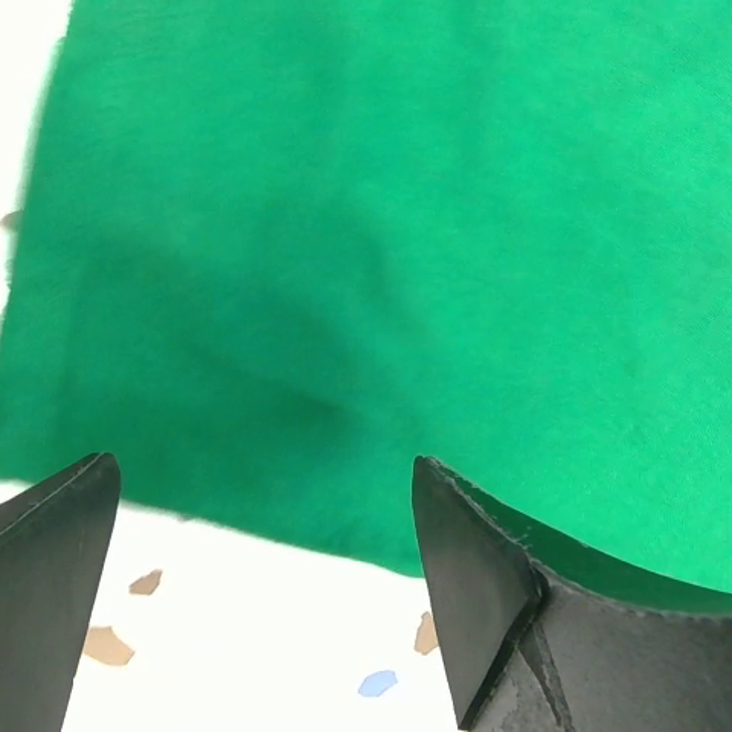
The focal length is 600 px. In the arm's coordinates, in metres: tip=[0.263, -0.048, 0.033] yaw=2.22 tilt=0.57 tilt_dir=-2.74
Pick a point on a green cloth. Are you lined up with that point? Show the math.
Green cloth: at (339, 240)
Spot straight below the gripper: (253, 431)
Gap right in the image ≈ 0.023 m
Gap up in the image ≈ 0.054 m
Image right, in the arm's axes = (cos(yaw), sin(yaw)) = (cos(2.22), sin(2.22)) = (-0.605, 0.797)
Image up, in the arm's axes = (-sin(yaw), cos(yaw)) = (-0.797, -0.605)
Move = gap right × image right + gap up × image up = 0.023 × (-0.605, 0.797) + 0.054 × (-0.797, -0.605) = (-0.057, -0.014) m
New position = tip + move = (0.263, -0.048) + (-0.057, -0.014) = (0.206, -0.062) m
Length of the move = √((-0.057)² + (-0.014)²) = 0.059 m
Lined up (within 0.02 m)? 0.059 ≥ 0.02, so no
